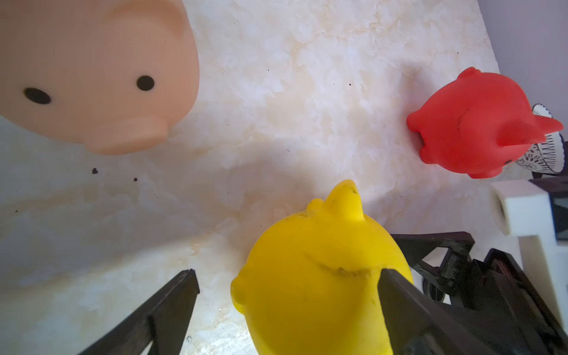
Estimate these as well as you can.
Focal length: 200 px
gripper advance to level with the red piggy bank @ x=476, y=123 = 15.3 cm
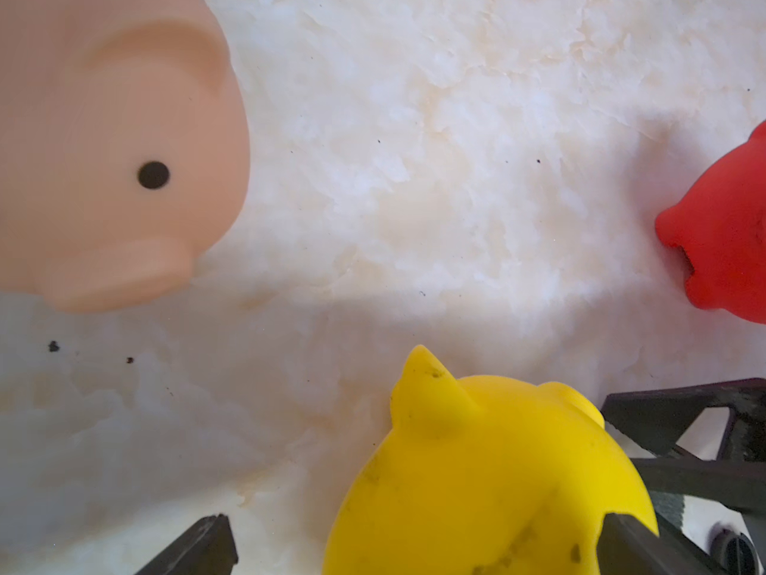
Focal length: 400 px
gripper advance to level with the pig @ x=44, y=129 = 2.9 cm
